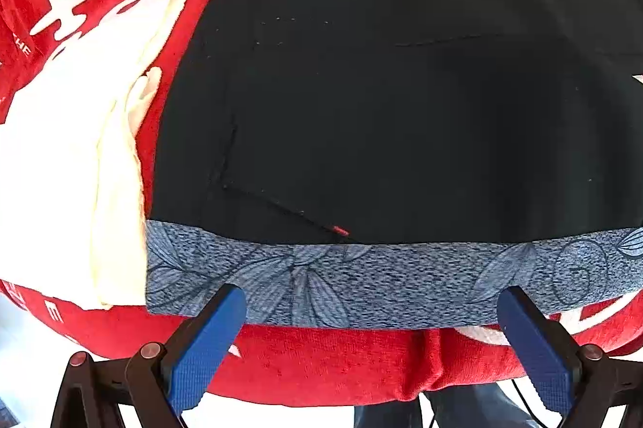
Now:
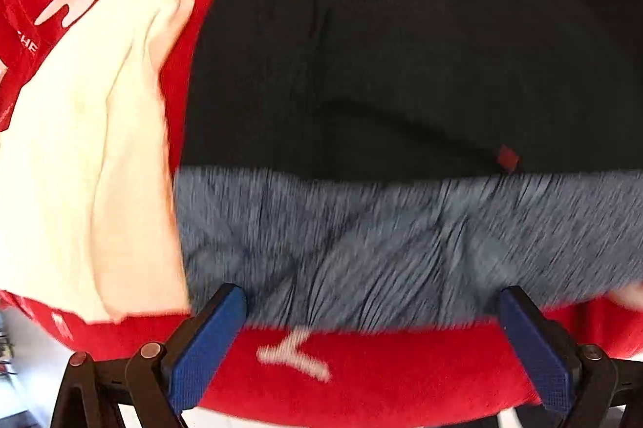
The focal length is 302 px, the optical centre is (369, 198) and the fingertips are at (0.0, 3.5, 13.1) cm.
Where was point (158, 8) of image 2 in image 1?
[134, 79]
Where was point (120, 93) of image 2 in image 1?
[107, 141]
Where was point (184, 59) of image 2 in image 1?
[153, 130]
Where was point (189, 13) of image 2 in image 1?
[157, 86]
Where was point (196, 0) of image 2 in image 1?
[162, 73]
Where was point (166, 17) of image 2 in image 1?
[139, 91]
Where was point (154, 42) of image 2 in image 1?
[131, 113]
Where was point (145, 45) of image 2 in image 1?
[125, 112]
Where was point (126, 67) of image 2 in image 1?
[111, 119]
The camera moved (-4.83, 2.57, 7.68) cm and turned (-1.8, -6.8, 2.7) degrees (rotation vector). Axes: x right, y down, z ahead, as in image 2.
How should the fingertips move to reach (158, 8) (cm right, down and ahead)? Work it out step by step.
Match in image 1: (134, 79)
Lens distortion: too large to triangulate
Estimated depth ≈ 15.1 cm
Right of the camera ≈ -16.1 cm
Down from the camera ≈ -14.4 cm
Offset = (right, down, depth) − fingertips = (-16.1, -14.4, 15.1) − (0.0, 3.5, 13.1) = (-16.1, -17.9, 2.0) cm
Is that point where the fingertips would close? no
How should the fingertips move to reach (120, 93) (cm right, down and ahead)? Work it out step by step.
Match in image 1: (107, 141)
Lens distortion: too large to triangulate
Estimated depth ≈ 13.7 cm
Right of the camera ≈ -16.3 cm
Down from the camera ≈ -6.8 cm
Offset = (right, down, depth) − fingertips = (-16.3, -6.8, 13.7) − (0.0, 3.5, 13.1) = (-16.3, -10.3, 0.6) cm
Is that point where the fingertips would close? no
